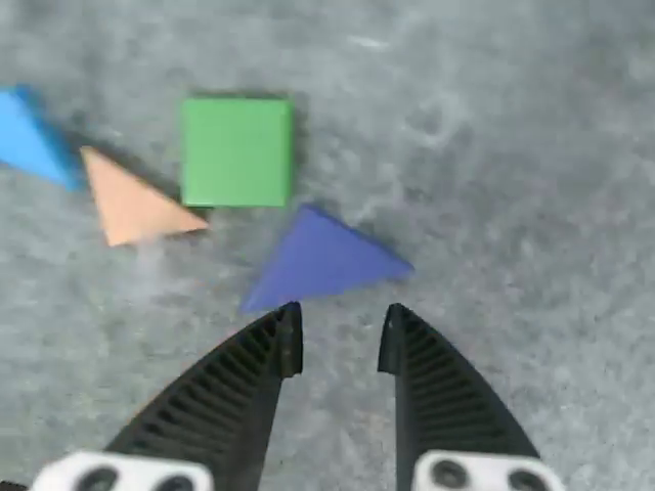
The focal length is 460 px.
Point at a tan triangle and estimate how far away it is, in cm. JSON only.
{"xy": [132, 205], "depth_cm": 15.8}
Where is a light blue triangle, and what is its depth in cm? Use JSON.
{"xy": [31, 139], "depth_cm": 14.5}
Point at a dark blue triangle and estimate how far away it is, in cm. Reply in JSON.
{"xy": [321, 260], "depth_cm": 16.7}
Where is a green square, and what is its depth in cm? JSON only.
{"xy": [236, 151], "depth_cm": 15.3}
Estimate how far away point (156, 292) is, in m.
0.17
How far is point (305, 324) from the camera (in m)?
0.18
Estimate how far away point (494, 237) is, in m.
0.18
